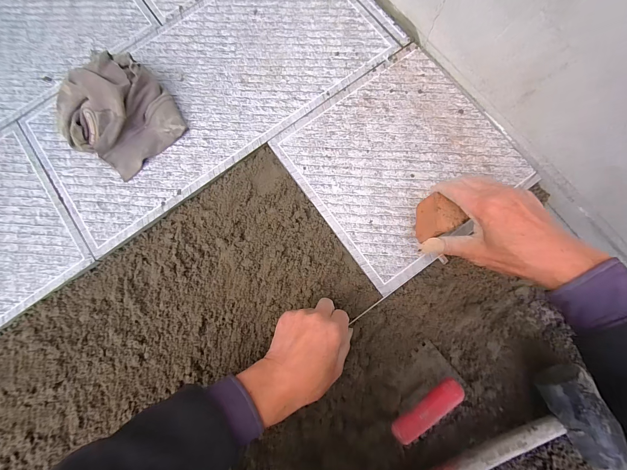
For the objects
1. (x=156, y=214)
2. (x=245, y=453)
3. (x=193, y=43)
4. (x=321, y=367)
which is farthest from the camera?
(x=193, y=43)

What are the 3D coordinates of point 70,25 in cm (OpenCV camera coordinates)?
(-44.9, -38.6, 51.5)

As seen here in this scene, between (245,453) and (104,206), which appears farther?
(104,206)

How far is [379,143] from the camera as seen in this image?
43.9cm

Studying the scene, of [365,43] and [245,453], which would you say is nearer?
[245,453]

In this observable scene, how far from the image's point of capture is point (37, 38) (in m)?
0.52

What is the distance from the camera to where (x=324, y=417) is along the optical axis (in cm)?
43.4

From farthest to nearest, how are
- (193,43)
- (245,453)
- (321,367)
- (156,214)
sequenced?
(193,43) → (156,214) → (245,453) → (321,367)

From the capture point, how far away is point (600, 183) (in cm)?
35.5

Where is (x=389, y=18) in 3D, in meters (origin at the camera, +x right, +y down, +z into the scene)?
(0.130, -0.369, 0.475)

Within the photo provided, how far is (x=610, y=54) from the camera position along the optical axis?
0.28 meters

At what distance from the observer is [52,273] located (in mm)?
437

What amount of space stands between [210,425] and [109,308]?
0.29m

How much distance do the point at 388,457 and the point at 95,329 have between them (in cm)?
49.9

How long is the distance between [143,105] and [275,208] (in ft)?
0.87

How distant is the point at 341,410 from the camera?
44.1 cm

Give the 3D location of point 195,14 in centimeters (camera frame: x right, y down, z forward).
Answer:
(-21.3, -39.7, 50.1)

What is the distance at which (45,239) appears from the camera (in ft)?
1.47

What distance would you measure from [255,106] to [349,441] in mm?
565

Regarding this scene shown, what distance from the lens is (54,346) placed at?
420mm

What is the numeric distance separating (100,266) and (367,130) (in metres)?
0.48

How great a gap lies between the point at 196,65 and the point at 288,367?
50.5 centimetres

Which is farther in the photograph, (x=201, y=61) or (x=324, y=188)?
(x=201, y=61)
